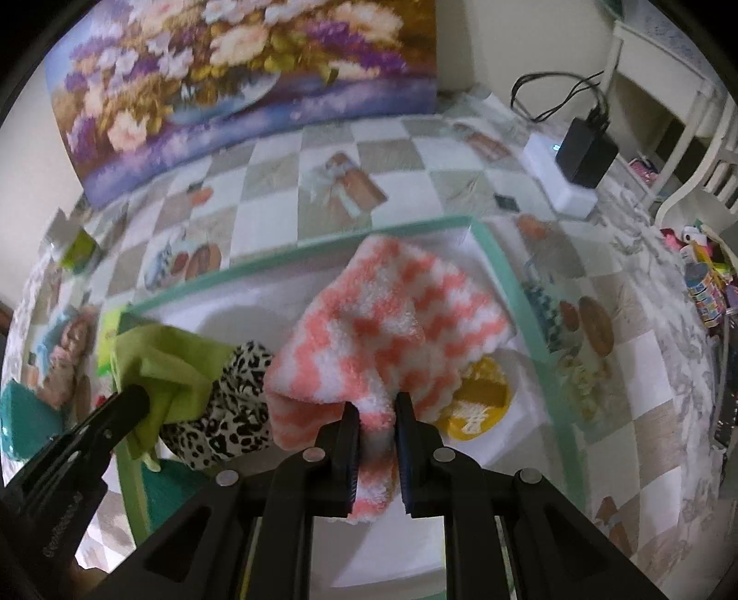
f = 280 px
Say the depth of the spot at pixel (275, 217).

It's roughly 228 mm from the lens.

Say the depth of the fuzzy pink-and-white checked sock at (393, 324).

It's roughly 121 mm from the lens.

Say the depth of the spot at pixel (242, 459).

It's roughly 153 mm from the lens.

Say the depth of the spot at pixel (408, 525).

It's roughly 135 mm from the lens.

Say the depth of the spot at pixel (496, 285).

It's roughly 180 mm from the lens.

